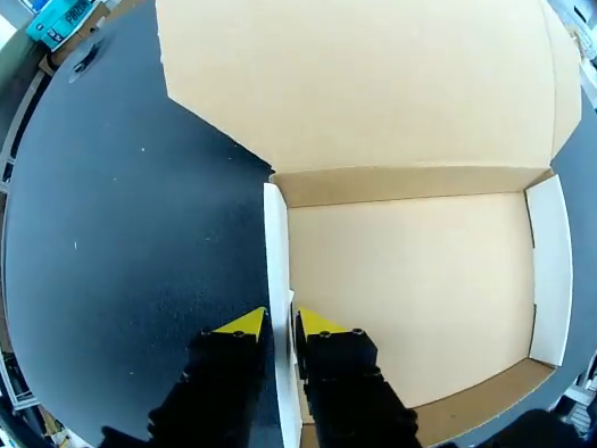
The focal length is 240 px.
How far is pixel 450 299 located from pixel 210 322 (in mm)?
138

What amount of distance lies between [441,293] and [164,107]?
0.765 feet

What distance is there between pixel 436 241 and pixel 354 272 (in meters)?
0.05

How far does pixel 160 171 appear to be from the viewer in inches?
5.65

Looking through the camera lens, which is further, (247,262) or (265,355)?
(247,262)

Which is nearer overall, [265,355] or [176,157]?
[265,355]

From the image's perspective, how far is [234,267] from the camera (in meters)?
0.13

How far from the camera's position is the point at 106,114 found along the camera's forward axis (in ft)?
0.54

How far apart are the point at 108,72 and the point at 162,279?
0.896 ft

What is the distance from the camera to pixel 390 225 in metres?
0.12

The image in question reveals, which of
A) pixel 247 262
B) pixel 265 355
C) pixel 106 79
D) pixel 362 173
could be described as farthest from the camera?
pixel 106 79

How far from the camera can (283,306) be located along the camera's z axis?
0.10m

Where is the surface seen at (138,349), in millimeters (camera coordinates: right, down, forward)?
(-109, 88, 122)

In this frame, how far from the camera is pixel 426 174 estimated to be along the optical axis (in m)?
0.10

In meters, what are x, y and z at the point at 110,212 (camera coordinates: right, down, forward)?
(-0.142, -0.009, 0.141)

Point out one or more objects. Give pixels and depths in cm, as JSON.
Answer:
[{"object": "tray", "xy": [407, 285], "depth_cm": 11.5}]

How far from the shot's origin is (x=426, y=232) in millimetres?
117

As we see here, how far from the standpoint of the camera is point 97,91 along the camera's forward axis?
0.17 meters
